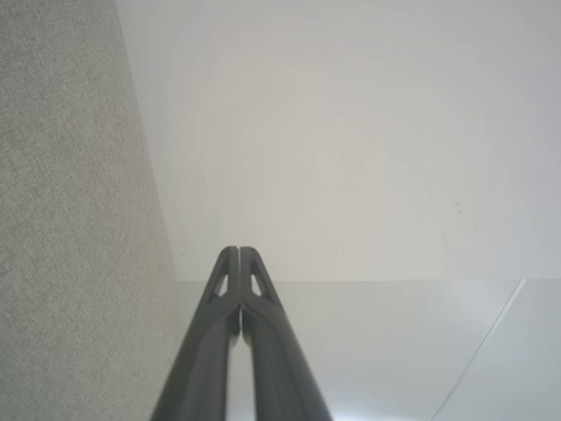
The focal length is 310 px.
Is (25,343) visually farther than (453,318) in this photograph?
No

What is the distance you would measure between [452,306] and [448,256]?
0.850 ft

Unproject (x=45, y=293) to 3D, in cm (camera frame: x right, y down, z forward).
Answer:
(-15.0, 5.4, 17.9)

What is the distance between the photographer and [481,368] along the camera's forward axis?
114.1 cm

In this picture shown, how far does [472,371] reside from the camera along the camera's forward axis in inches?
45.48

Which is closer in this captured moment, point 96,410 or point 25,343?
point 25,343

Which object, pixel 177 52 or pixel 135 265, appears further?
pixel 177 52

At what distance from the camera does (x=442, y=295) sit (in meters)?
0.915

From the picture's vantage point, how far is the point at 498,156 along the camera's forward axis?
0.645m

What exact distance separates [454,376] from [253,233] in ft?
3.095

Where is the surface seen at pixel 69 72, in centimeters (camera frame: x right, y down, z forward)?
(-15.7, -10.4, 20.8)

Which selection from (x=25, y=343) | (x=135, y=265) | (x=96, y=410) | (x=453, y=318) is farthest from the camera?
(x=453, y=318)

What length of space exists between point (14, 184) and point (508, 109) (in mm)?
732

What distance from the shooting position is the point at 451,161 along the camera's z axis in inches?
25.71

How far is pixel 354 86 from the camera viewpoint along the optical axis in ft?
2.020

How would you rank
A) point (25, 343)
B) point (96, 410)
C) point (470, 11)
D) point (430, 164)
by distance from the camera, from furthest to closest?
1. point (430, 164)
2. point (470, 11)
3. point (96, 410)
4. point (25, 343)

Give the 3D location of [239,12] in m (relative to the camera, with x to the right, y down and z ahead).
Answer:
(-0.073, -0.357, 0.535)

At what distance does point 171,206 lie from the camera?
0.740 meters

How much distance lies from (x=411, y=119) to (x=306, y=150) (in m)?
0.209

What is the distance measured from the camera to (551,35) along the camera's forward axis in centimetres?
52.2

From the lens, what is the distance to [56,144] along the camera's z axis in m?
0.191

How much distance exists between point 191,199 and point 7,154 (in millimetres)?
590

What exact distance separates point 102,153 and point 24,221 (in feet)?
0.355
